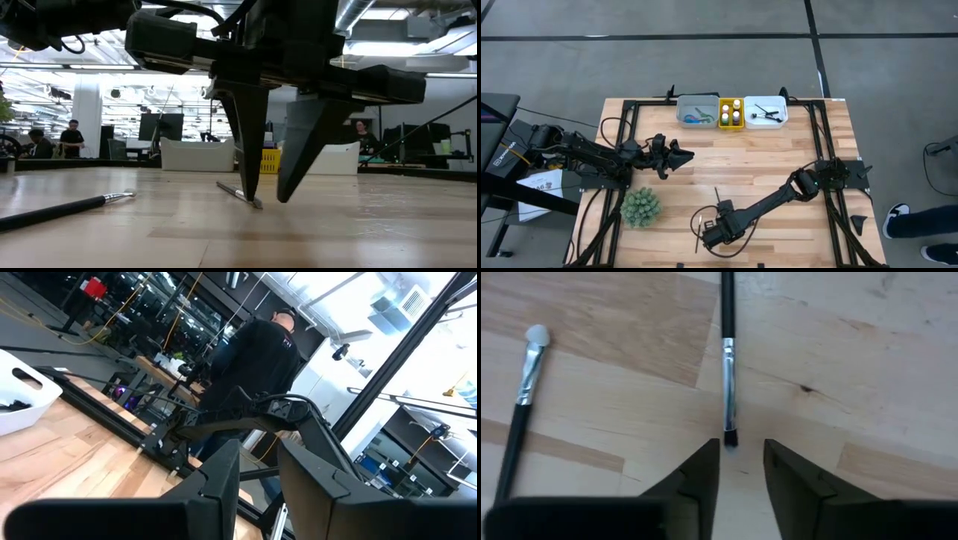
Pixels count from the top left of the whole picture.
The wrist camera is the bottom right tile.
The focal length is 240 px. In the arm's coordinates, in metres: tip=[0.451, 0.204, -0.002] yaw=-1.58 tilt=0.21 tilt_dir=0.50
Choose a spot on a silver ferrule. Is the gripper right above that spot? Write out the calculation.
Silver ferrule: pixel (728, 384)
Going straight down, the gripper lands at: (743, 444)
Offset right in the image: about -0.007 m
Offset up in the image: about 0.028 m
Image right, in the arm's axes = (cos(yaw), sin(yaw)) = (cos(-1.58), sin(-1.58)) = (-0.009, -1.000)
Image up, in the arm's axes = (-sin(yaw), cos(yaw)) = (1.000, -0.009)
Move = offset right * image right + offset up * image up = -0.007 * (-0.009, -1.000) + 0.028 * (1.000, -0.009) = (0.028, 0.007) m
New position = tip + move = (0.451, 0.204) + (0.028, 0.007) = (0.479, 0.211) m
Length of the move = sqrt(0.028^2 + 0.007^2) = 0.029 m
Lined up (within 0.02 m)? 0.029 >= 0.02, so no
